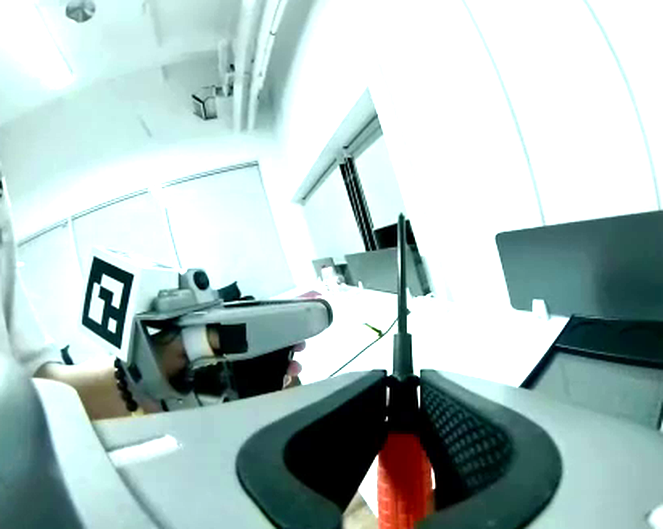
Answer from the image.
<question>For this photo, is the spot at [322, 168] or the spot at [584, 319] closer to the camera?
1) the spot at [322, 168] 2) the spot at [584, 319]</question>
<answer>2</answer>
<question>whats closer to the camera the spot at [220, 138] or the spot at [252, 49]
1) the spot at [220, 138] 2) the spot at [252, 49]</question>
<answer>2</answer>
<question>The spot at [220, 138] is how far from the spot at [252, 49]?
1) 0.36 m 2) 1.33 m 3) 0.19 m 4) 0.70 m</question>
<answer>2</answer>
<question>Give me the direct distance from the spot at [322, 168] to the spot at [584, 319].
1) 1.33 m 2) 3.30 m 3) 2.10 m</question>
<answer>3</answer>
